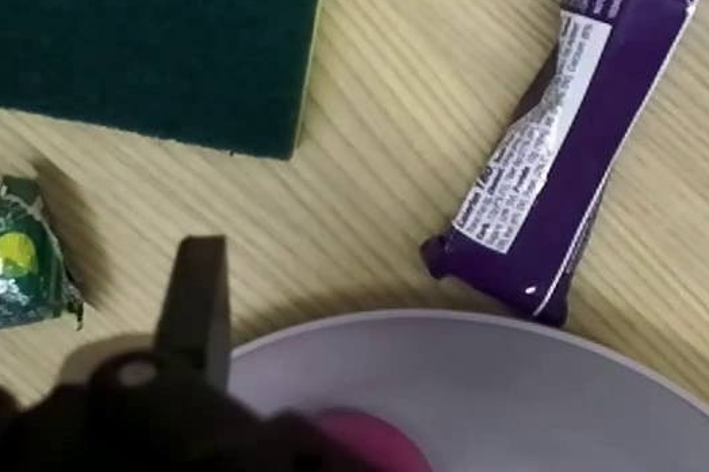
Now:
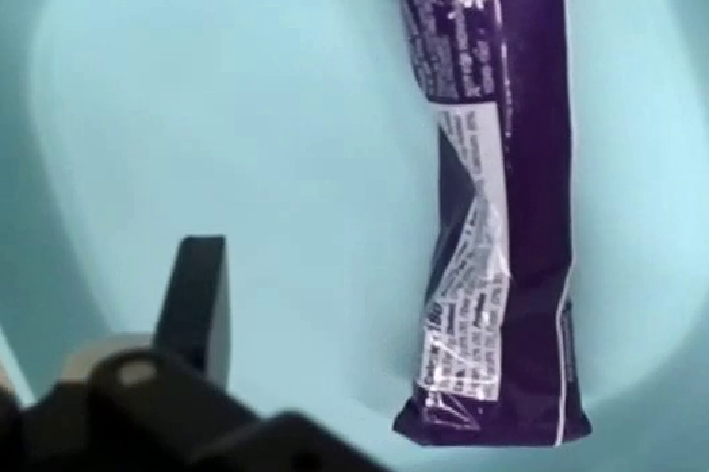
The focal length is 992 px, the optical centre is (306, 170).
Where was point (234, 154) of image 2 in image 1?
out of view
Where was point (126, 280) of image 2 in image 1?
out of view
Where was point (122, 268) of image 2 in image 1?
out of view
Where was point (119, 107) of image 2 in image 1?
out of view
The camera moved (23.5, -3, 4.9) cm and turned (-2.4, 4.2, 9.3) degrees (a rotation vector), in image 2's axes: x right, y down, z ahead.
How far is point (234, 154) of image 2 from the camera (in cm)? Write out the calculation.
Same point in image 1: out of view, so can't triangulate
Depth by eye ≈ 24.1 cm
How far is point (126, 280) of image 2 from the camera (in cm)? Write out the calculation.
Same point in image 1: out of view, so can't triangulate
Depth by eye ≈ 24.9 cm
